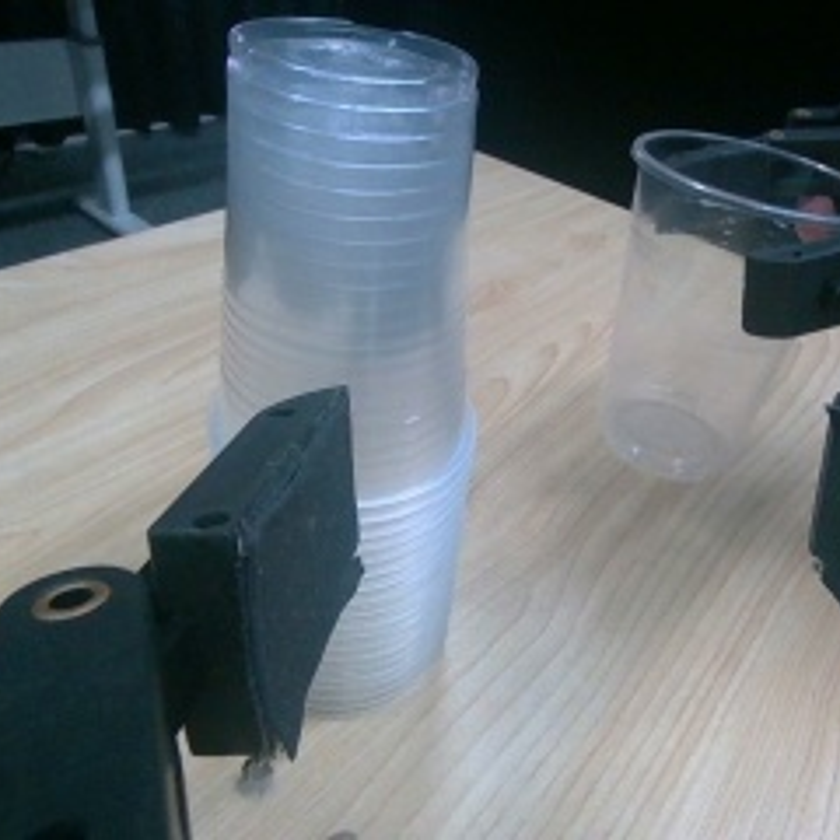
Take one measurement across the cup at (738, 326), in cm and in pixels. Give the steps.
Physical size ≈ 10.5 cm
Edges: (720, 471), (762, 144)
Size in the image = √((762 - 720)² + (471 - 144)²) = 330 px
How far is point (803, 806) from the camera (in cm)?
23.3
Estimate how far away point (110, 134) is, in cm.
156.9
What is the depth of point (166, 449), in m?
0.32
